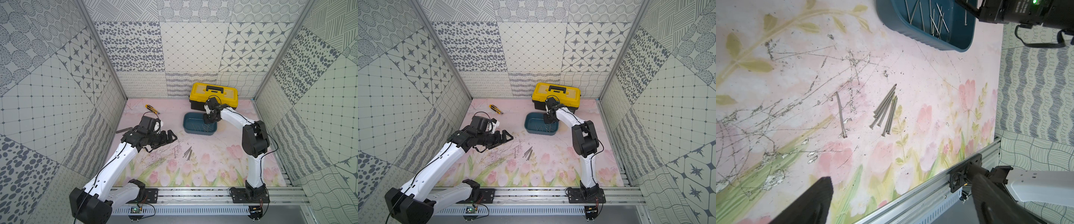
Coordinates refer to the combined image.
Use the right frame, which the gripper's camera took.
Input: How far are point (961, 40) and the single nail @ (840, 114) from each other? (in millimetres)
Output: Around 324mm.
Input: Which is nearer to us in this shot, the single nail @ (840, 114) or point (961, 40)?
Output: The single nail @ (840, 114).
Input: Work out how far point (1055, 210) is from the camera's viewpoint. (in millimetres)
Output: Around 598mm.
